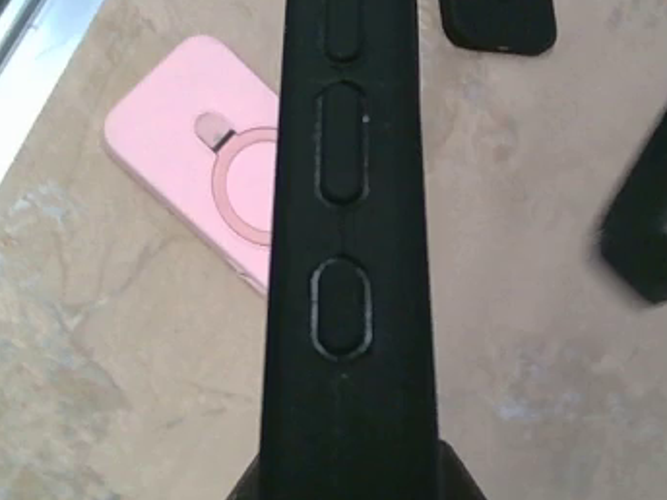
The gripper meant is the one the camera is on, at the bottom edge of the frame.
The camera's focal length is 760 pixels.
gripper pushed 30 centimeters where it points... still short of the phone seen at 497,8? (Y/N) Y.
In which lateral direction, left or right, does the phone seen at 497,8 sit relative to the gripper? Right.
